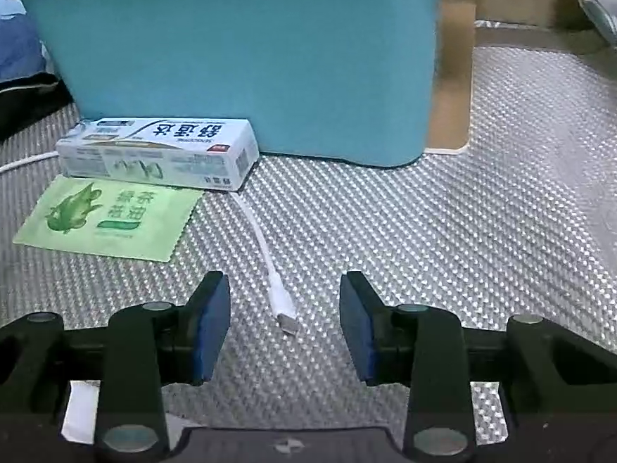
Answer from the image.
**Question:** If you cut the picture in two and binned the half without the green sachet at <77, 215>, which half, left or right, did you bin? Answer in JSON.
**Answer:** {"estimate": "right"}

**Question:** Suppose the green sachet at <77, 215> gets bumped rightward in the photo. Does that move it toward the centre? Answer in JSON.
**Answer:** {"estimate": "yes"}

